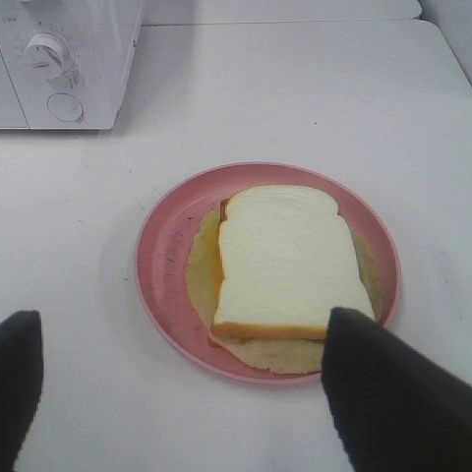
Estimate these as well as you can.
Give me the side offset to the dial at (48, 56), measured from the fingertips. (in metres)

About 0.113 metres to the left.

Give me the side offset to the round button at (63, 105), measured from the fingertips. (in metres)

About 0.114 metres to the left.

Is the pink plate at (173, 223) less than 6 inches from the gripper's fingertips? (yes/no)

No

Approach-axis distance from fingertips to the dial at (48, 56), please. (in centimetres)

Estimated 36.7 centimetres.

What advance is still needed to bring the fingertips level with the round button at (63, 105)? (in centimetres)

41.5 centimetres from the fingertips.

